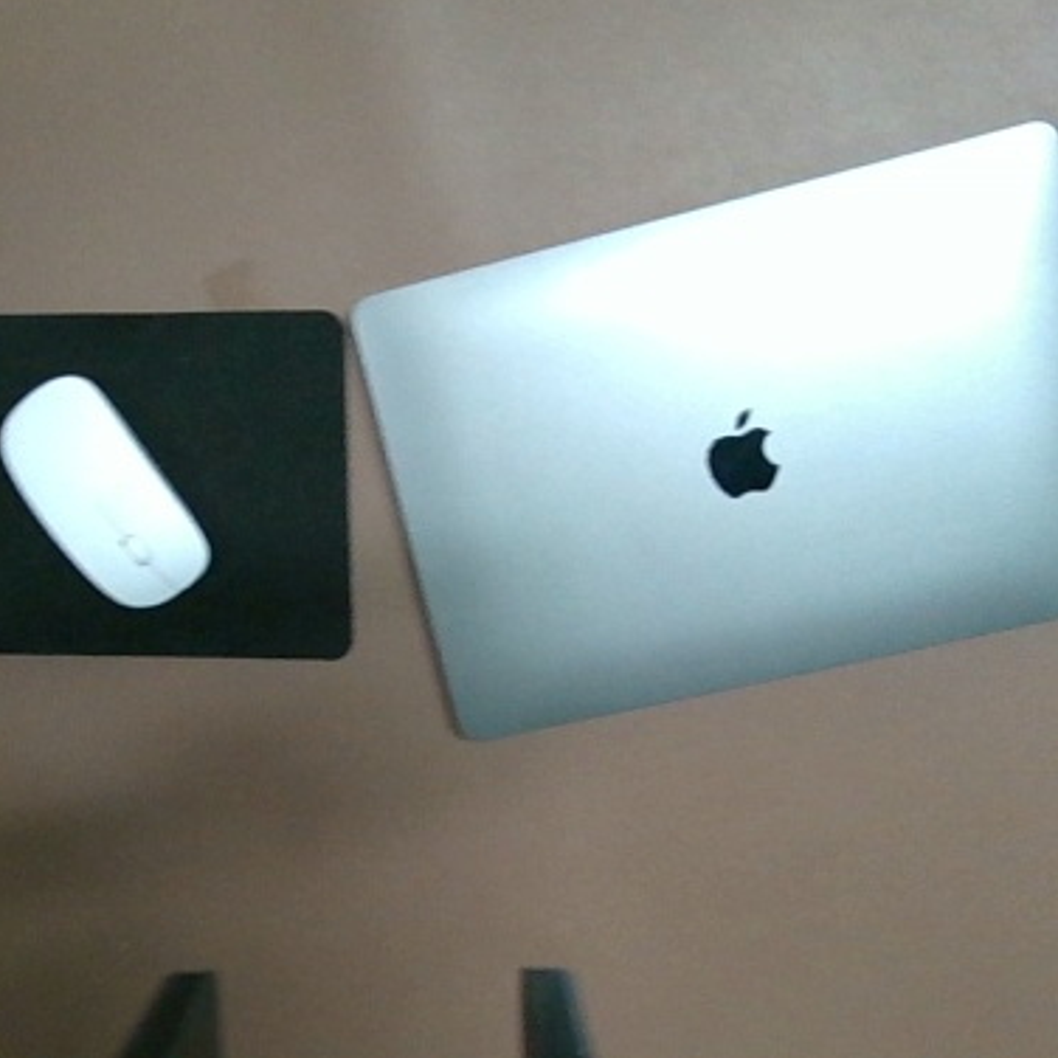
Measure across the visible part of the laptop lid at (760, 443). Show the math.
True size ≈ 20.9 cm
Edge pixels: (700, 212), (818, 667)
Size in pixels = √((818 - 700)² + (667 - 212)²) = 470 px
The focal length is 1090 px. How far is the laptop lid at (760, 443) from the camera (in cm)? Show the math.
Depth = focal length × true size / size in pixels = 1090 × 20.9 / 470 = 48.5 cm
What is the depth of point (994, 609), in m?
0.491
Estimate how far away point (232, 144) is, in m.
0.475
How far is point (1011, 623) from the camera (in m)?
0.493
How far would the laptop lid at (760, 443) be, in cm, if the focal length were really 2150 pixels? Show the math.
Depth = focal length × true size / size in pixels = 2150 × 20.9 / 470 = 95.6 cm
